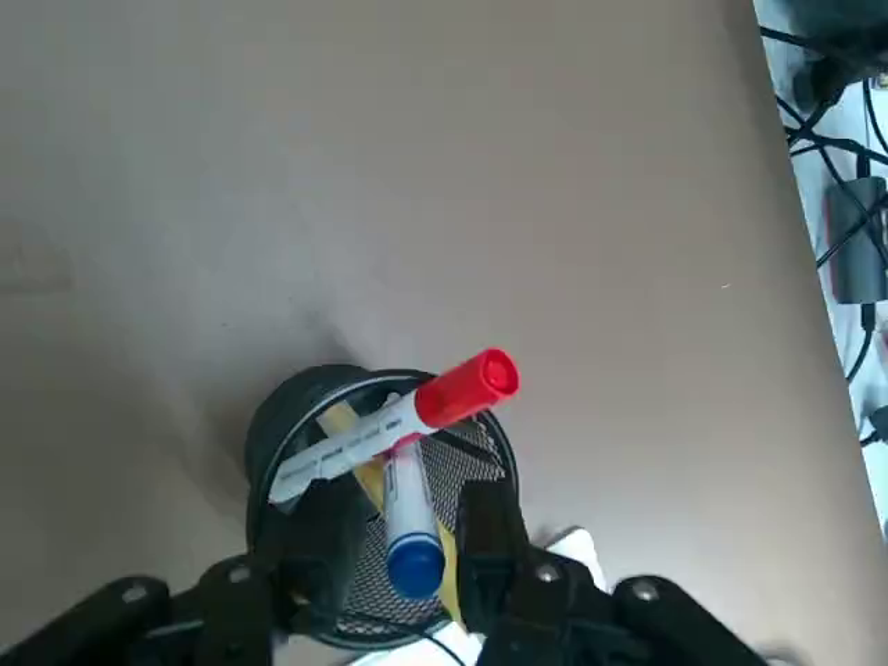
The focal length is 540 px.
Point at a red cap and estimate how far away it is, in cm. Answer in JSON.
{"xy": [486, 380], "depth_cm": 14.5}
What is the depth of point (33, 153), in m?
0.210
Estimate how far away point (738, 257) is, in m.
0.371
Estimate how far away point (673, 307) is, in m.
0.347
